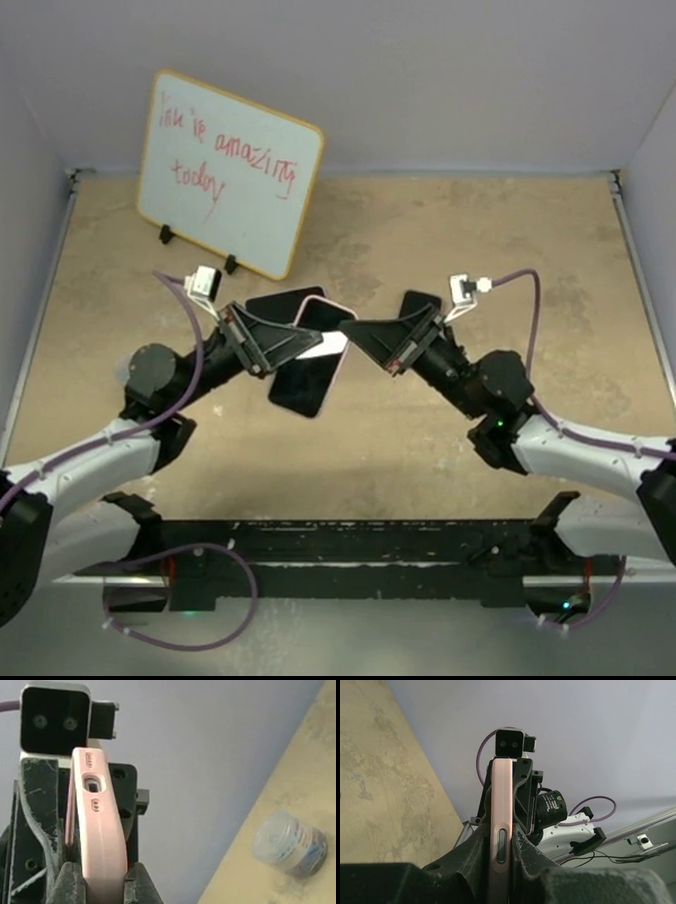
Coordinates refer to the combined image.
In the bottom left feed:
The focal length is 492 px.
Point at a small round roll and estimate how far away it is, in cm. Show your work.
Position in the image: (290, 844)
Edge pixels: (259, 829), (321, 862)
Size in the image = √((321 − 259)² + (862 − 829)²) = 70 px
True size ≈ 7.2 cm
Distance from the camera = focal length × true size ÷ size in the image = 492 × 7.2 ÷ 70 = 50.6 cm
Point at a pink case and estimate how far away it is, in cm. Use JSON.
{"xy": [99, 827], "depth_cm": 13.2}
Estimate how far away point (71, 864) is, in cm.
14.0
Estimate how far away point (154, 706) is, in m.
0.709
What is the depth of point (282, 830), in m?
0.502
